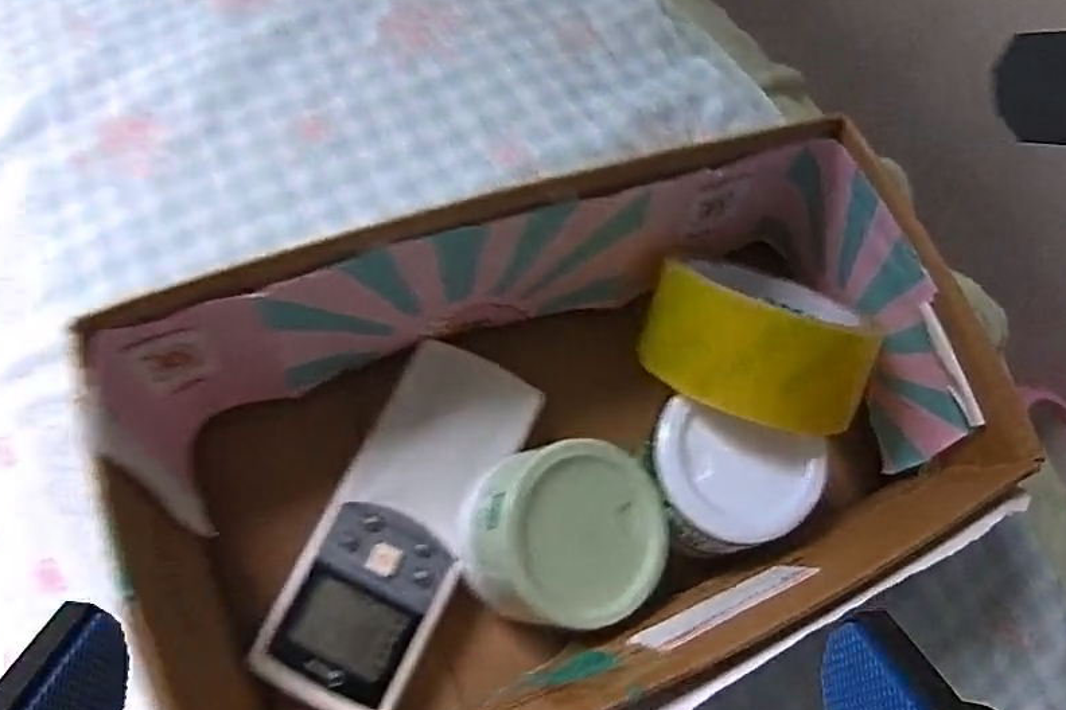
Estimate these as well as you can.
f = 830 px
### Turned a quarter turn counterclockwise, would the green-lidded jar at pixel [563, 534] sit above the white-lidded jar at pixel [735, 486] in the picture?
no

### If the white-lidded jar at pixel [735, 486] shifted slightly right in the frame, would the horizontal distance between the white-lidded jar at pixel [735, 486] and the green-lidded jar at pixel [563, 534] shrink?
no

